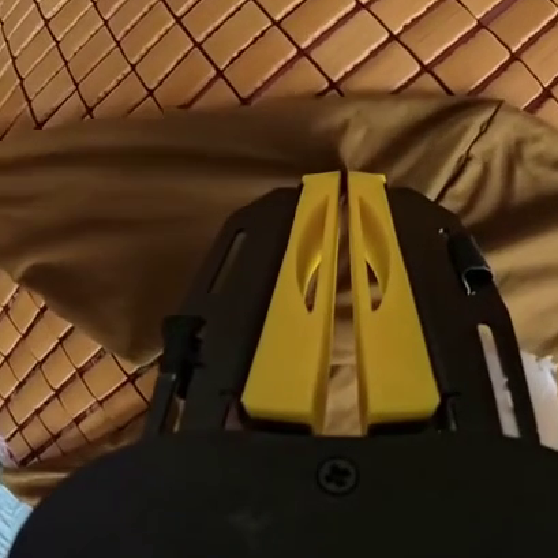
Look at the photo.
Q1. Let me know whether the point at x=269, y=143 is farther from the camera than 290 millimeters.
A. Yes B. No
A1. B

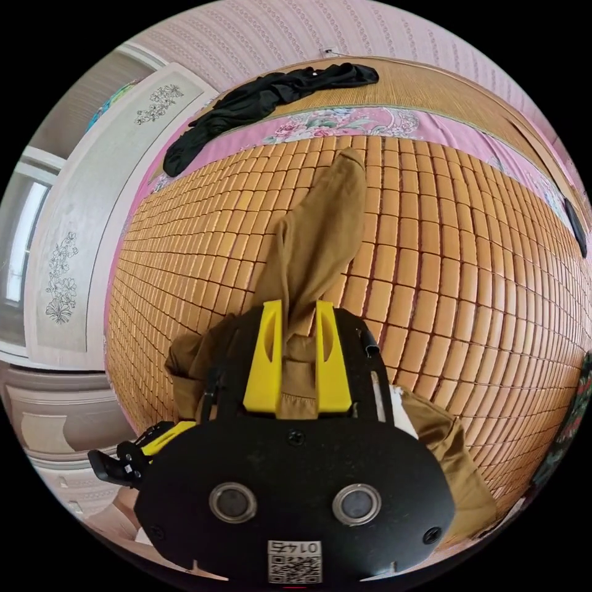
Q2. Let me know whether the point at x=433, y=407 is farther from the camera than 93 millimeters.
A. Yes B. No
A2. A

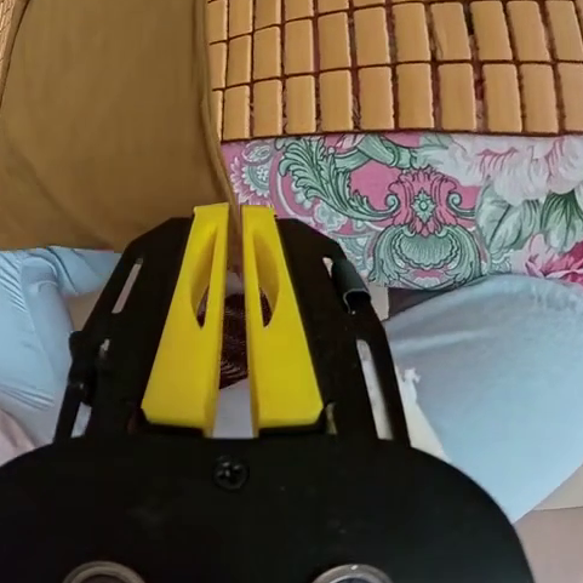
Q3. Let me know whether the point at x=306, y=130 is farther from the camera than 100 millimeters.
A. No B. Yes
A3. B

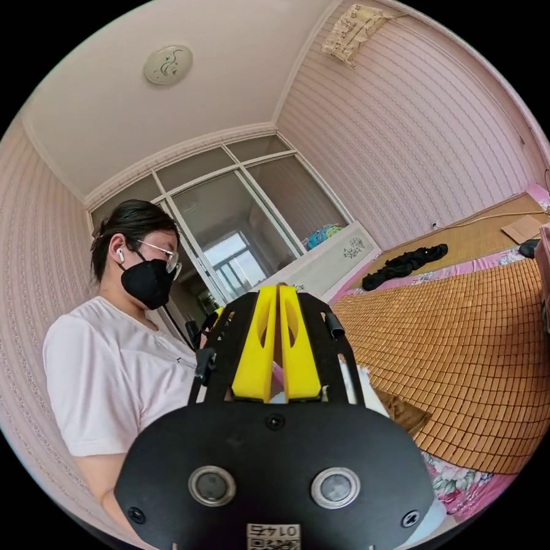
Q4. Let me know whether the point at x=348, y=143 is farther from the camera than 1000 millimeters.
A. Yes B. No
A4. A

